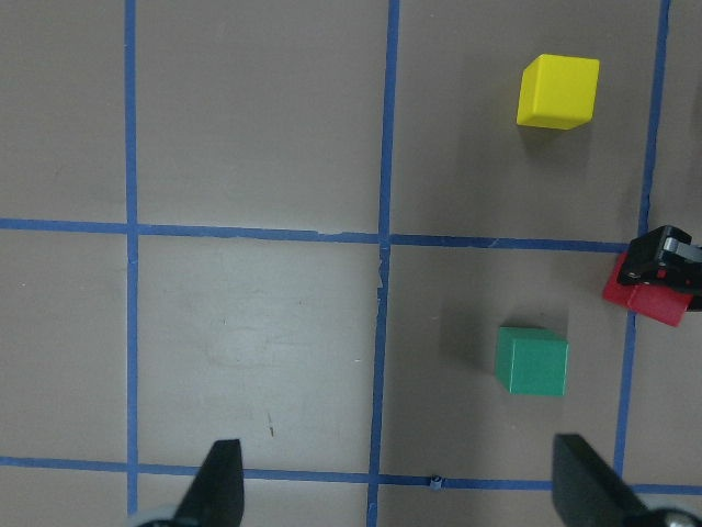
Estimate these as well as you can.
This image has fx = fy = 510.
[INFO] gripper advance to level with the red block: 276 mm
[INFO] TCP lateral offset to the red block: right 250 mm
